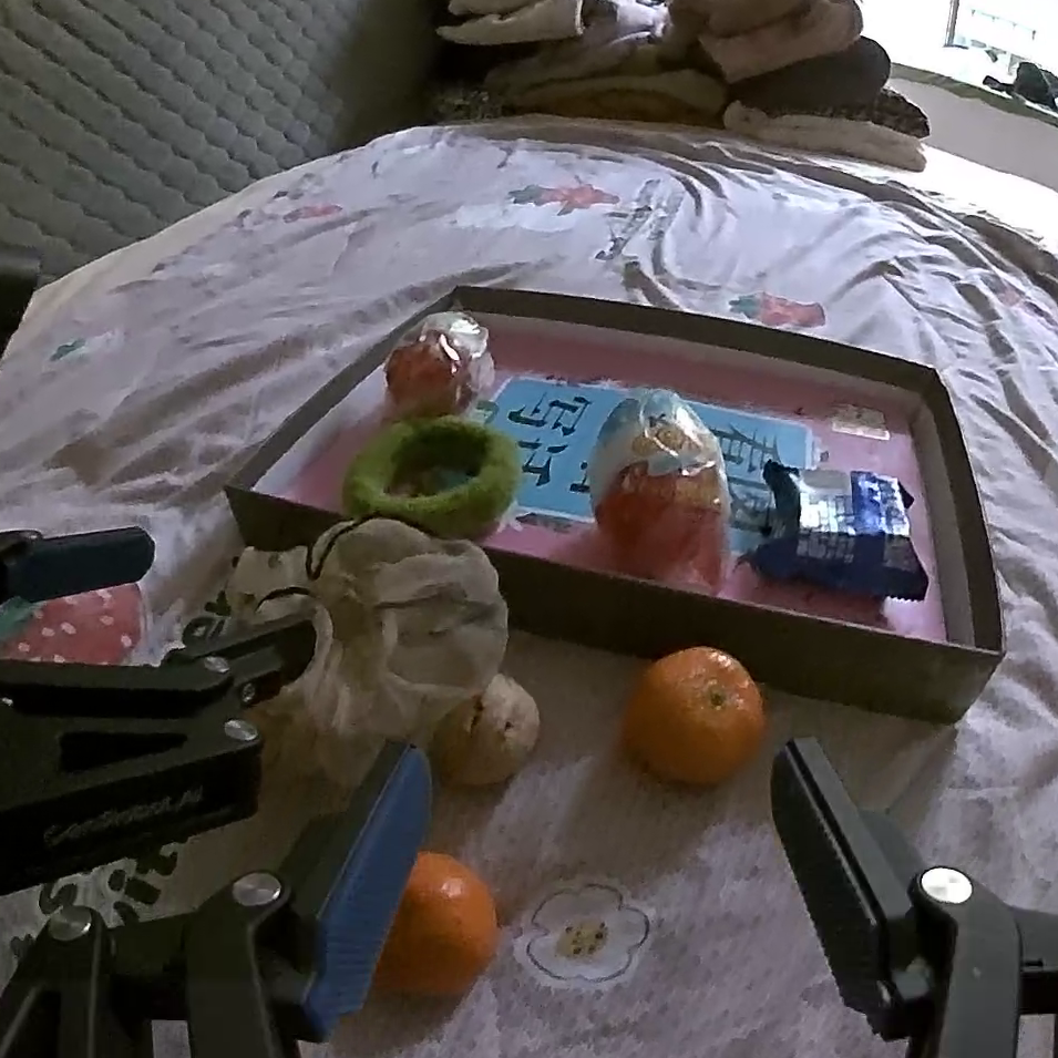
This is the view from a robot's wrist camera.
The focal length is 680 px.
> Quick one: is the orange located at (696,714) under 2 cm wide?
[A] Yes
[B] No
B
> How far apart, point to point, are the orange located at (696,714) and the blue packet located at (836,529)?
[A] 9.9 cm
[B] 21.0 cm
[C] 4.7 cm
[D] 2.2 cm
A
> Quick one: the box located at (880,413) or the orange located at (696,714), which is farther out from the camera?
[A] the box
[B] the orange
A
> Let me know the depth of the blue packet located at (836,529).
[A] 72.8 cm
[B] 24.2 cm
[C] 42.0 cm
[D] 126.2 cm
B
